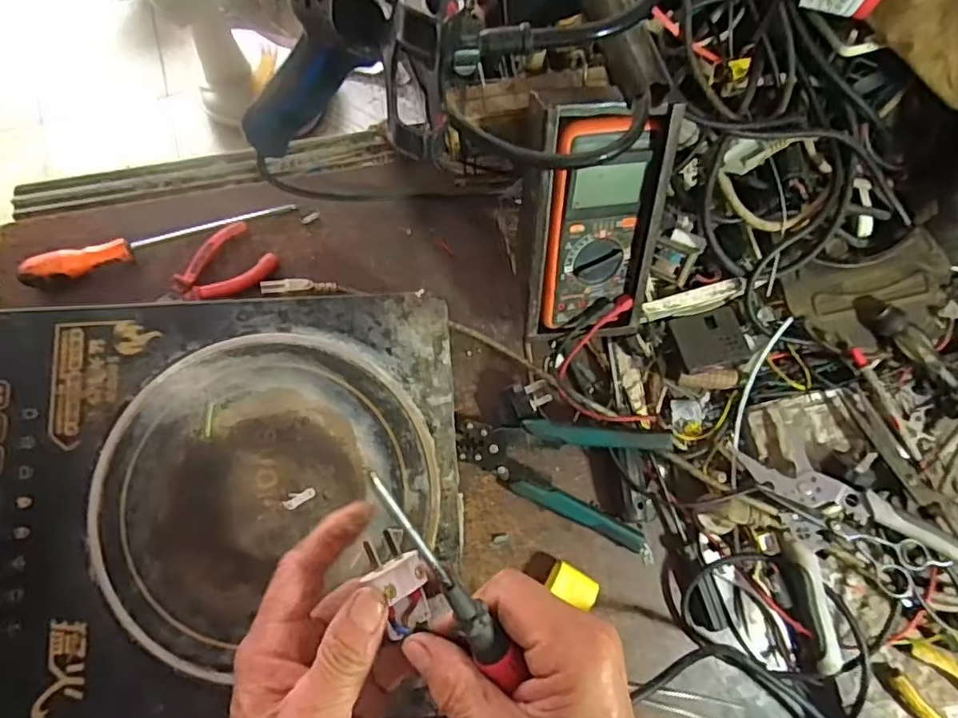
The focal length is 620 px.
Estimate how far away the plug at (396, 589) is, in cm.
29.4
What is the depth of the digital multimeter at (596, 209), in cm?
48.9
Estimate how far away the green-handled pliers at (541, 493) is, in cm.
53.0
